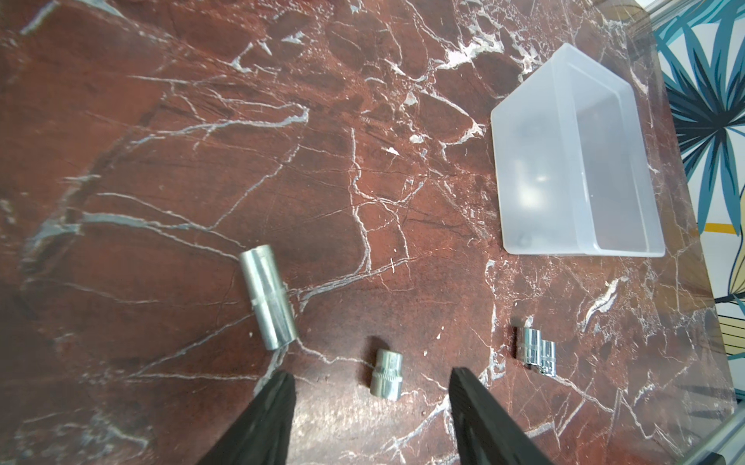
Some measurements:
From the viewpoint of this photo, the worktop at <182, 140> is 13.6cm away.
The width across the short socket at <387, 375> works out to 1.8cm.
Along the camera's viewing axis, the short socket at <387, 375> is 15.0cm out.
